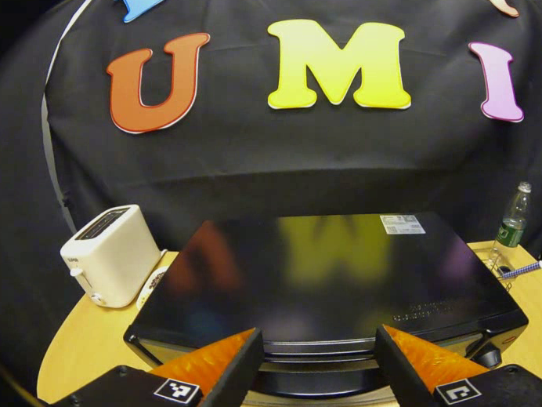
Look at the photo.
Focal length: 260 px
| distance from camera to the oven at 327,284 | 6.4 inches |
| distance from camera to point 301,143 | 19.3 inches |
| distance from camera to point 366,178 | 19.5 inches |
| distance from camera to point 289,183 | 20.5 inches |
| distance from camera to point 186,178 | 21.5 inches |
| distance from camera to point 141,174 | 21.9 inches |
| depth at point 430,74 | 15.6 inches |
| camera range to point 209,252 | 8.8 inches |
